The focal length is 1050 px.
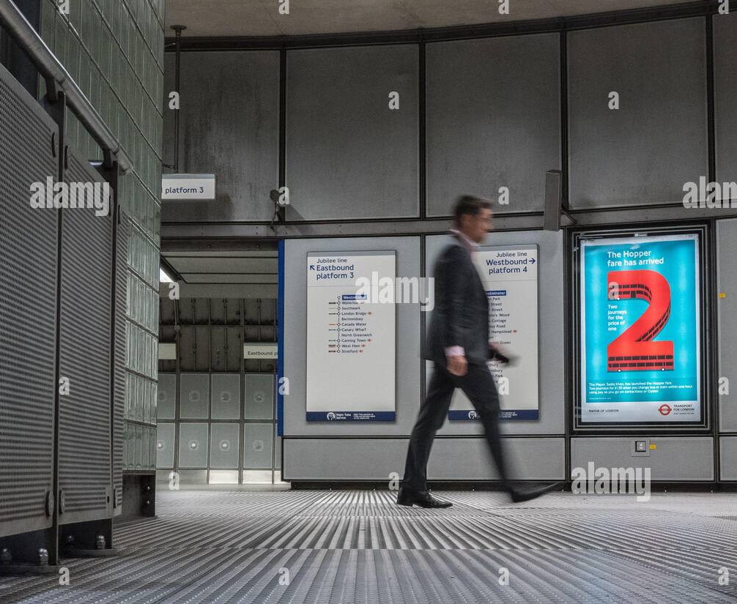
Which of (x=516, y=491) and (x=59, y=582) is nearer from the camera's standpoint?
(x=59, y=582)

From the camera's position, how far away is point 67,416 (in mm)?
3173

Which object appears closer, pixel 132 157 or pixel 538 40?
pixel 132 157

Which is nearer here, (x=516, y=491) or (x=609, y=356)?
(x=516, y=491)

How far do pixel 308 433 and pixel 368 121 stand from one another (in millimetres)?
3556

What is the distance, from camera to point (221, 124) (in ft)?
39.4

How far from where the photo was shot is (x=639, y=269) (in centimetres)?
1083

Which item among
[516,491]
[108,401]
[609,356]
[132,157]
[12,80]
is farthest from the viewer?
[609,356]

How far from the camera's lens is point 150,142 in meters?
6.55

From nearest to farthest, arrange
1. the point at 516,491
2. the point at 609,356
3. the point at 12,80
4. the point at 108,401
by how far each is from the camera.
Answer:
the point at 12,80, the point at 108,401, the point at 516,491, the point at 609,356

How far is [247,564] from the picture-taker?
10.2ft

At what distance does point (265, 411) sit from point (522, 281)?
601cm

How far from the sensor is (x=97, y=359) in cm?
357

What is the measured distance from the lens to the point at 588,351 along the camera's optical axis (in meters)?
10.9

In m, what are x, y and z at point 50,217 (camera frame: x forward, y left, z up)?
(2.99, 0.90, 0.24)

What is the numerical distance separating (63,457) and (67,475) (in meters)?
0.07

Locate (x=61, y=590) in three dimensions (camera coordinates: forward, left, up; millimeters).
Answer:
(2496, 730, -688)

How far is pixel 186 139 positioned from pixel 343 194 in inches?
76.0

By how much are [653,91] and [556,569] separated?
9.02 m

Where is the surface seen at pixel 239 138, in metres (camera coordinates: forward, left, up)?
(11.99, 1.47, 1.86)

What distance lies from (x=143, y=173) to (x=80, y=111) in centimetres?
299

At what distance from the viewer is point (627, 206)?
1098 cm

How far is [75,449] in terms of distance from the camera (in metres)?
3.26
